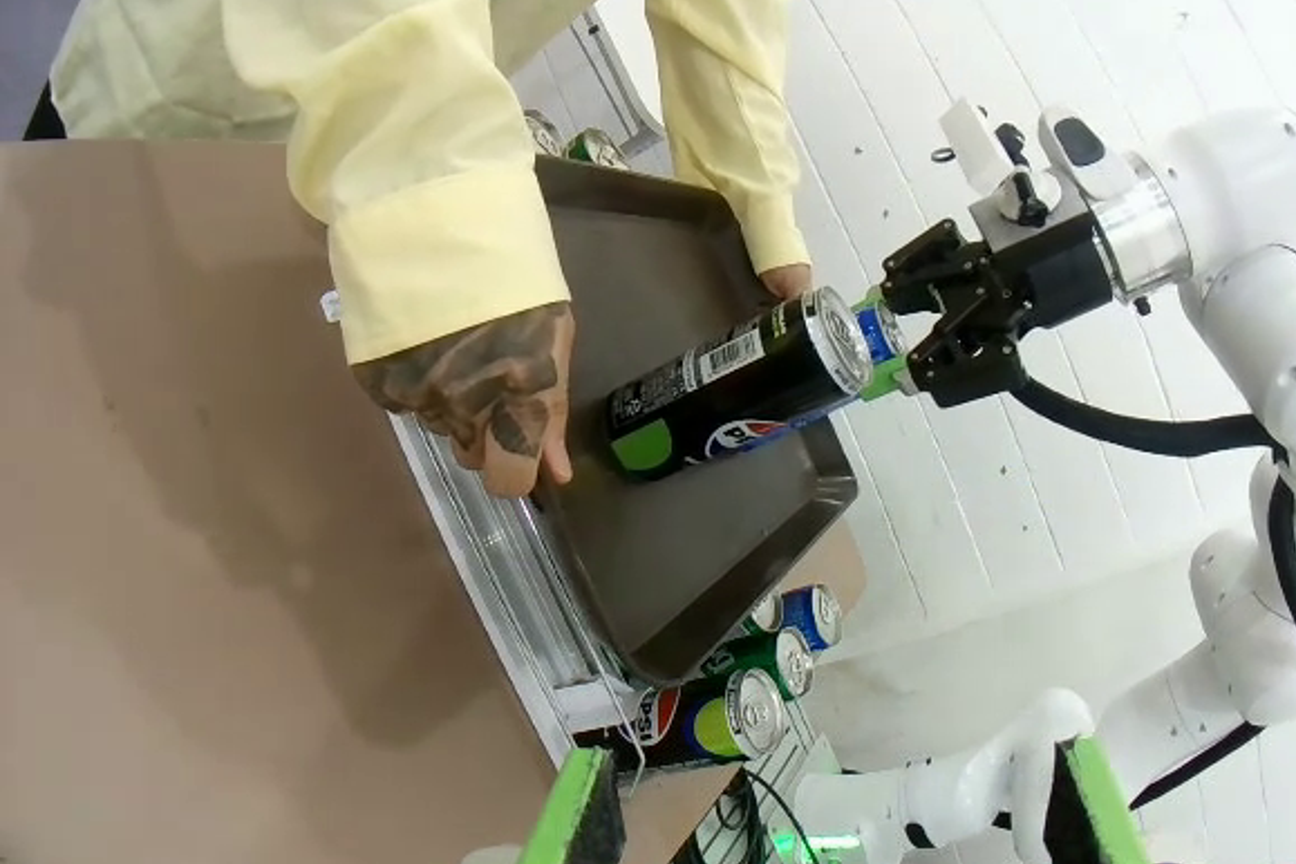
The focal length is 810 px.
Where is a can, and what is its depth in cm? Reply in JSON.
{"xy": [733, 392], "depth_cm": 42.2}
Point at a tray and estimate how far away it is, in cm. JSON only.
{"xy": [674, 556], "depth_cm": 49.0}
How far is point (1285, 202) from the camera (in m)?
0.384
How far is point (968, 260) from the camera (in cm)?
47.8
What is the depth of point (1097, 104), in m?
1.548
